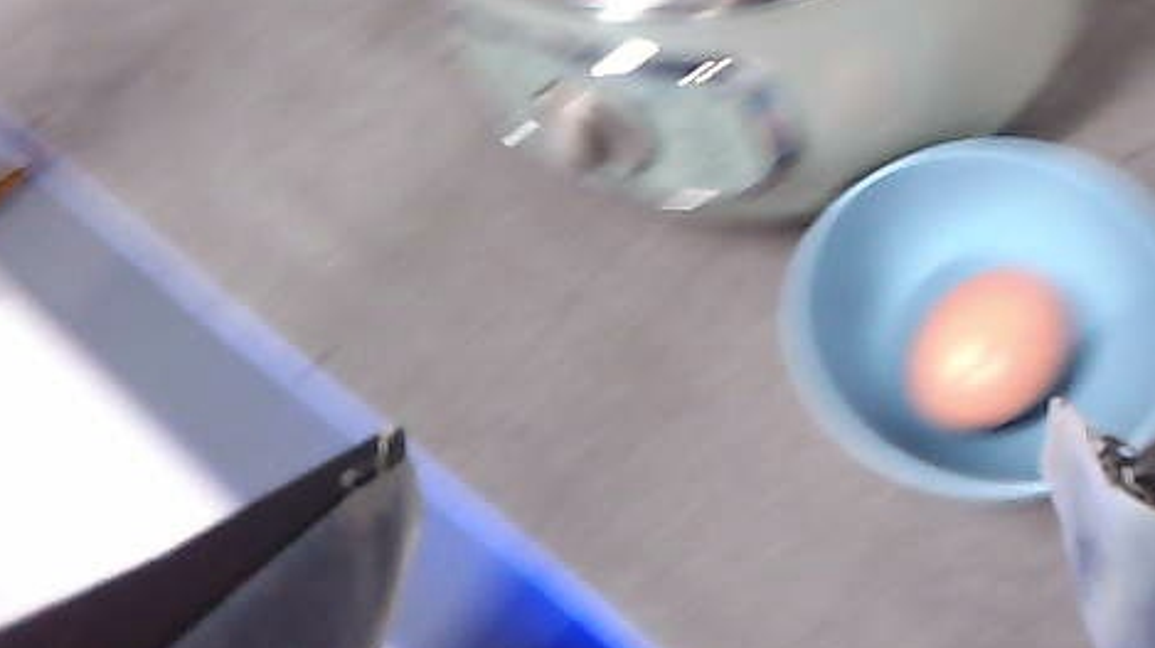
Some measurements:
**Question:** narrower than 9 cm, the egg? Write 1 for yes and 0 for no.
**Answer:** 1

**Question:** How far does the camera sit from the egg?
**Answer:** 35.0 cm

